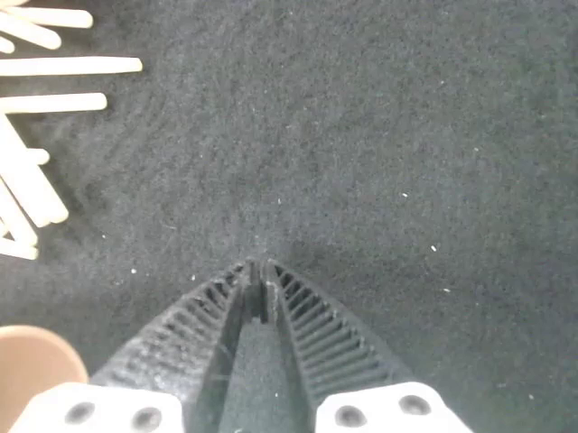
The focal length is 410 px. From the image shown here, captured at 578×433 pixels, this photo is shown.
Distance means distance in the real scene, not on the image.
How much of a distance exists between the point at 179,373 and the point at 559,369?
14.7 cm

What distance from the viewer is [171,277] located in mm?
157

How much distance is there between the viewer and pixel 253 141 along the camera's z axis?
0.528ft

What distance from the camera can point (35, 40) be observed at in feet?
0.512

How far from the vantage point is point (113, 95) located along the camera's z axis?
0.159m

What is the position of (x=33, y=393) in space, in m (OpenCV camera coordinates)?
(-0.090, 0.066, 0.147)

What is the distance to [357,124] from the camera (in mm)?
162

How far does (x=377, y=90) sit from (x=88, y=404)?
13.9 centimetres

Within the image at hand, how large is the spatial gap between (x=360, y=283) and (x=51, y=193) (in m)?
0.122

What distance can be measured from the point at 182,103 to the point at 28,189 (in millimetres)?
65

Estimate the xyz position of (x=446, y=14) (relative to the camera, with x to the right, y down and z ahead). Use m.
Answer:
(0.063, -0.076, 0.160)

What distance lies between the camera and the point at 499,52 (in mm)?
160

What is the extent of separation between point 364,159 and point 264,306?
7.2cm

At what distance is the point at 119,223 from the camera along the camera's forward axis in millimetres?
159

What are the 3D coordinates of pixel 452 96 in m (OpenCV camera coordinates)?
(0.066, -0.044, 0.161)

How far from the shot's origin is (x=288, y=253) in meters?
0.161

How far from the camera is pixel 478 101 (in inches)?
6.30

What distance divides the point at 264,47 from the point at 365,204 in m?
0.073
